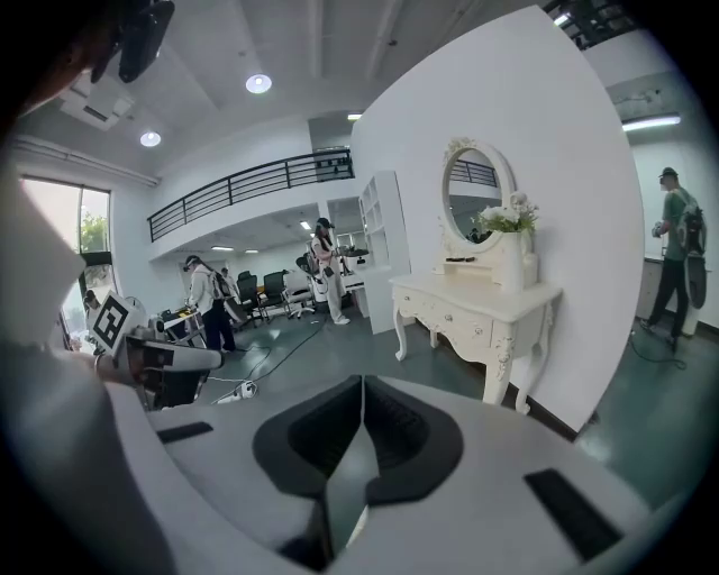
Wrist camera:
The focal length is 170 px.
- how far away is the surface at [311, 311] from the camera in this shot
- 3160 mm.
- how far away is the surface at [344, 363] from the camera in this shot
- 1552 mm.
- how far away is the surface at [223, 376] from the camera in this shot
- 1507 mm.
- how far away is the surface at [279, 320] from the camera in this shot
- 3078 mm.
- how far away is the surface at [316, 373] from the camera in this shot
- 1467 mm.
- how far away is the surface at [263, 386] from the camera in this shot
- 1337 mm.
